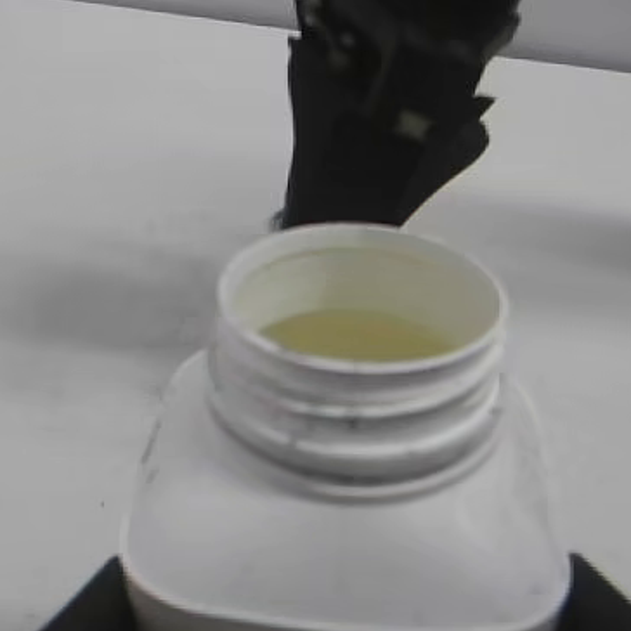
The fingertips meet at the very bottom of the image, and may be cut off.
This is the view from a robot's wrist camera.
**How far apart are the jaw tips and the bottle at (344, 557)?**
2.9 centimeters

